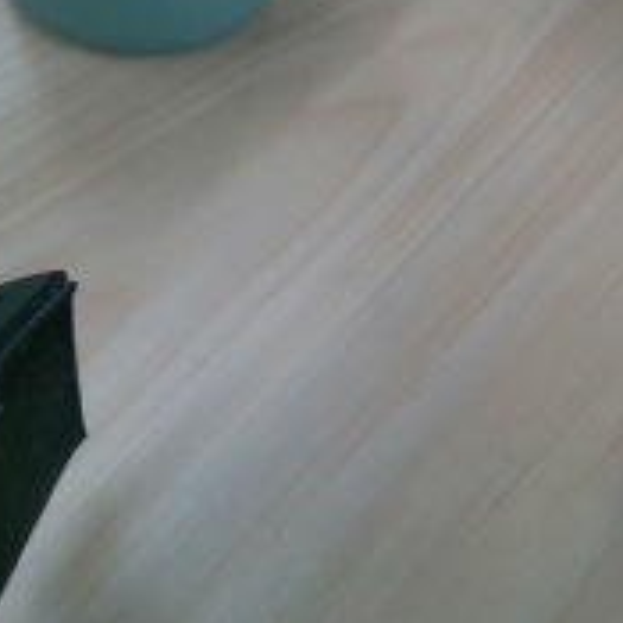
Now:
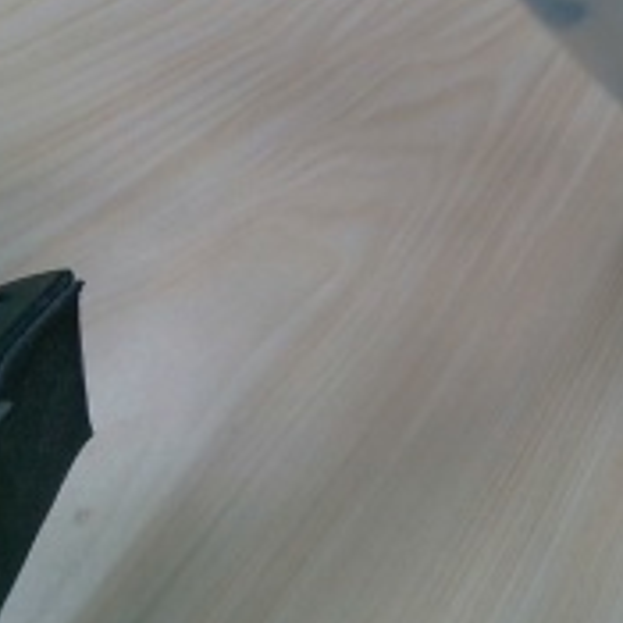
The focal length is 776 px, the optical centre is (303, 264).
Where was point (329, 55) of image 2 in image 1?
out of view
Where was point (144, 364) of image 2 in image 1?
out of view
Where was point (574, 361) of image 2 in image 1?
out of view
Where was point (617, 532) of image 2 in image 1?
out of view
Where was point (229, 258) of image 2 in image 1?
out of view
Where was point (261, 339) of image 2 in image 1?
out of view
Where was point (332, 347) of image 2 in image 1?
out of view
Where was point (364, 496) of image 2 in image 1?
out of view
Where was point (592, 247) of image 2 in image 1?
out of view
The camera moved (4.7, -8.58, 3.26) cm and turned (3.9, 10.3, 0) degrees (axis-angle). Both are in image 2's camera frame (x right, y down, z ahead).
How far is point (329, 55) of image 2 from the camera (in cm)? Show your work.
Match in image 1: out of view, so can't triangulate
Estimated depth ≈ 29.2 cm
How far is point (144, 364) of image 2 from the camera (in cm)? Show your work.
Match in image 1: out of view, so can't triangulate
Estimated depth ≈ 19.3 cm
